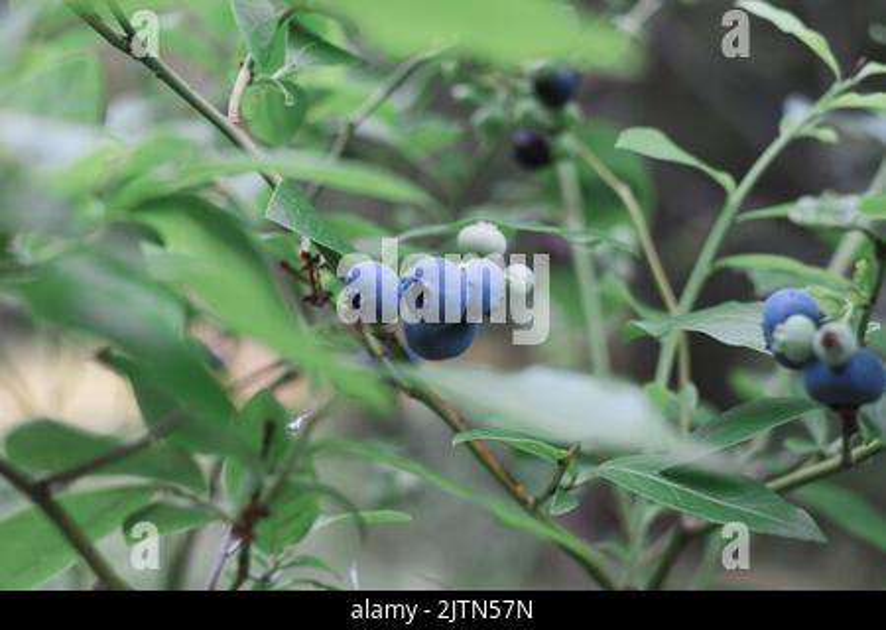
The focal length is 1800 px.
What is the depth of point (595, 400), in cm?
20.7
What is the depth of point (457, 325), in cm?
27.4
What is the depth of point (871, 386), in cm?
26.1
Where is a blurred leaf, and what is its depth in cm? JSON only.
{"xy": [284, 168], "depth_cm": 22.0}
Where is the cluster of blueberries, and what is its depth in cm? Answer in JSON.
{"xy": [436, 296], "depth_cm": 26.9}
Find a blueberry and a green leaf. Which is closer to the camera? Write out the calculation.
Blueberry: at (440, 339), depth ≈ 27.6 cm
Green leaf: at (459, 493), depth ≈ 24.8 cm
Depths: 24.8 < 27.6
Answer: green leaf
